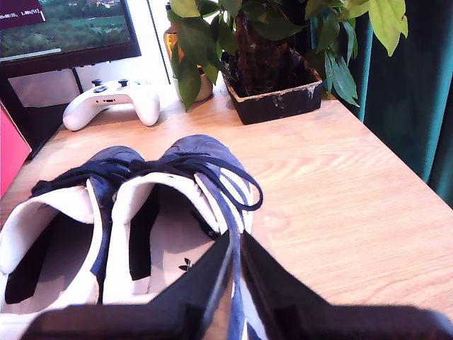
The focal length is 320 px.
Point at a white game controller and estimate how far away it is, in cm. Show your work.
Location: (114, 99)
Opposite edges: (66, 106), (159, 101)
Span in pixels = sqrt((159 - 66)^2 + (106 - 101)^2) = 93 px
Real span ≈ 14.9 cm
Distance = focal length * real span / span in pixels = 320 * 14.9 / 93 = 51.3 cm
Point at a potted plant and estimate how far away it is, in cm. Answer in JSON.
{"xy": [272, 64], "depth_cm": 48.7}
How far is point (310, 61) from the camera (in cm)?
48.0
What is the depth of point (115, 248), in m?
0.200
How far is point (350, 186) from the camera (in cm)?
32.2
